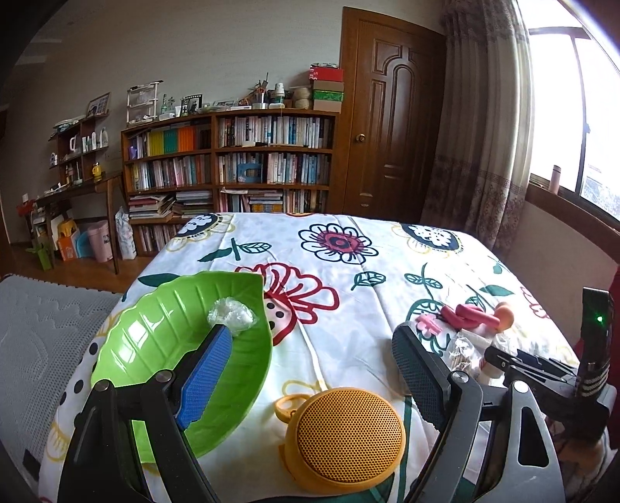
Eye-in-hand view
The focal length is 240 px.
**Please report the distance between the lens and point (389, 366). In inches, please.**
Approximately 9.2 inches.

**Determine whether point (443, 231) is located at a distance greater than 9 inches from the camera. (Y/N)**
Y

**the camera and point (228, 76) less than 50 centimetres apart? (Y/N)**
N

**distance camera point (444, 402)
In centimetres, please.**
I'd say 6.1 centimetres.

